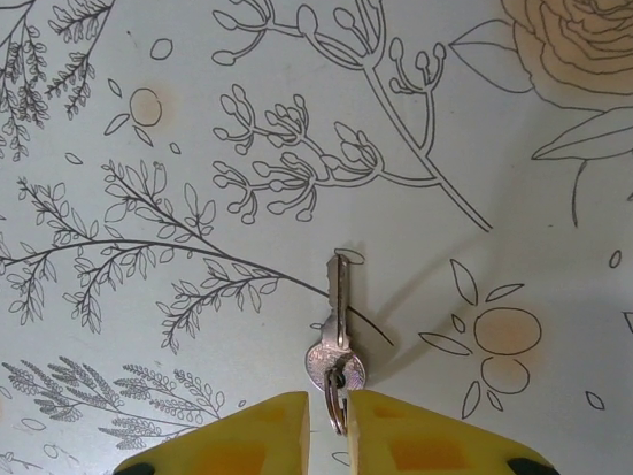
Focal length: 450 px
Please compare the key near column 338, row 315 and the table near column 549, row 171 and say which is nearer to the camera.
table

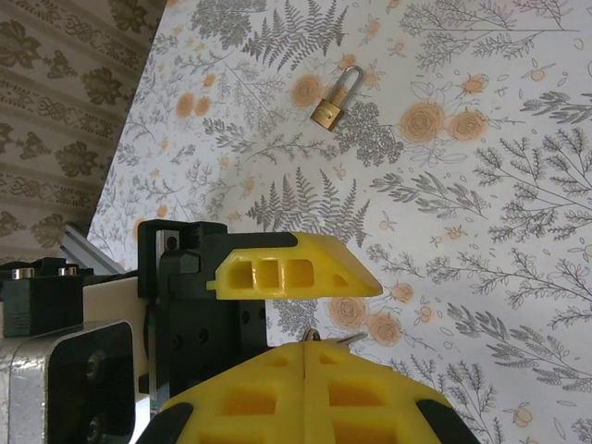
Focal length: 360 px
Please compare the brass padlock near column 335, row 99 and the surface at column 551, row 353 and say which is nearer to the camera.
surface at column 551, row 353

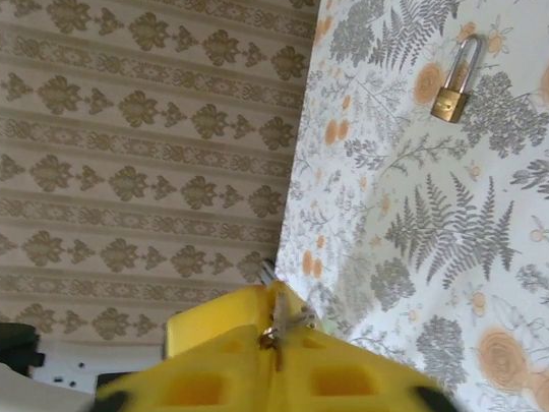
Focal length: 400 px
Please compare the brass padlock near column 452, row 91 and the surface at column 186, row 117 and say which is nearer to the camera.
brass padlock near column 452, row 91

